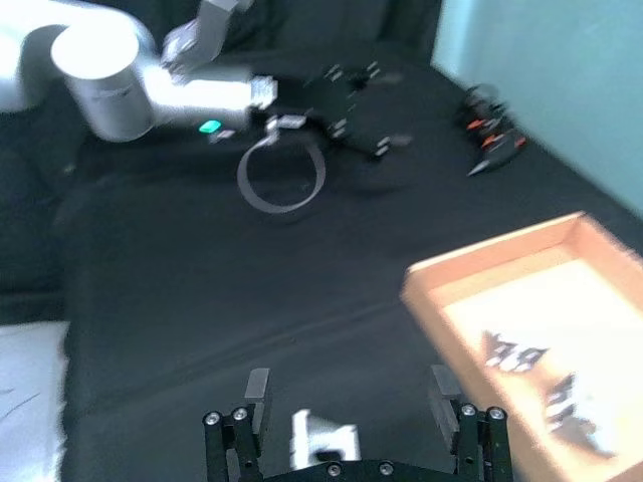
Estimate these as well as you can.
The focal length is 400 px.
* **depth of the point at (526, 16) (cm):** 83.2
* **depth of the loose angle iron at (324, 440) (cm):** 26.2
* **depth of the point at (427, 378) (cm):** 30.6
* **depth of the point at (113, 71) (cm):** 30.4
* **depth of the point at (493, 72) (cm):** 95.0
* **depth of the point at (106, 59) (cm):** 30.7
